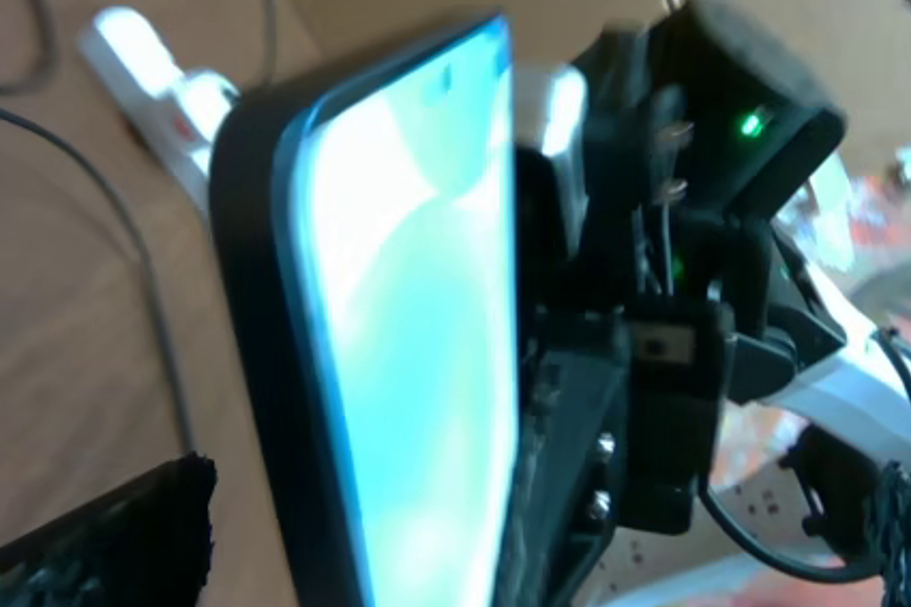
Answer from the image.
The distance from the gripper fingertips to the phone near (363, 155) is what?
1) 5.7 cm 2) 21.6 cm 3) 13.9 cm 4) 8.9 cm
1
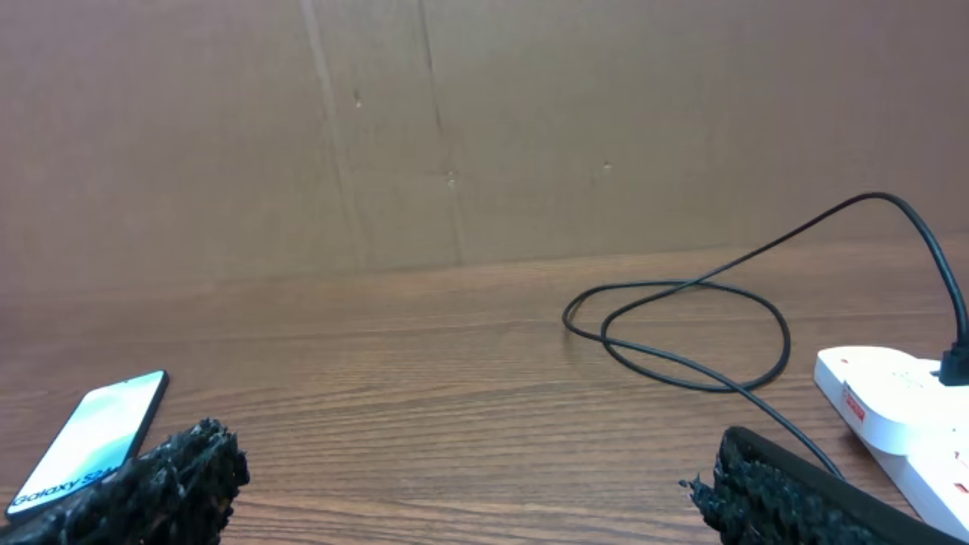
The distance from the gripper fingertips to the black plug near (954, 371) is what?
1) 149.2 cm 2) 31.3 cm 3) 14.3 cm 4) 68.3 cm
2
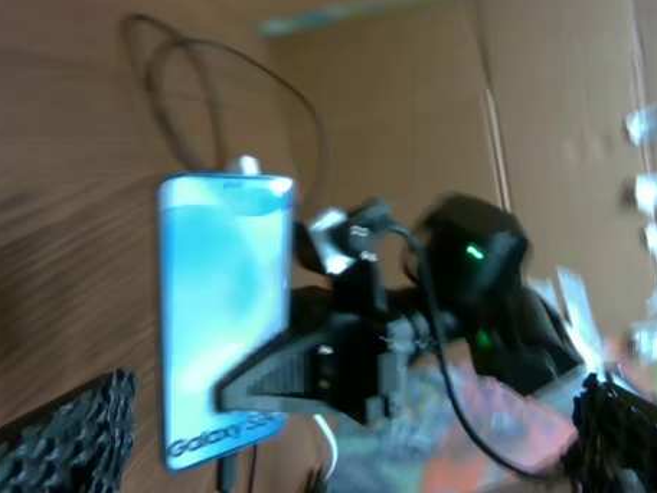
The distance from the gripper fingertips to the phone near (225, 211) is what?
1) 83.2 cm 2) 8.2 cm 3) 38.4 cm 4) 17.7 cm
4
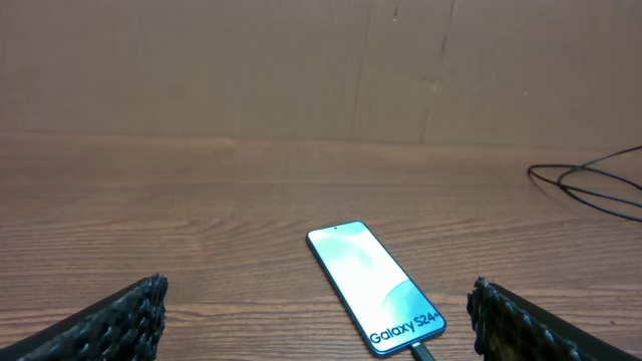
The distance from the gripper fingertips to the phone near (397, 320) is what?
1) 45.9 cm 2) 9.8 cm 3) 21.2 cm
3
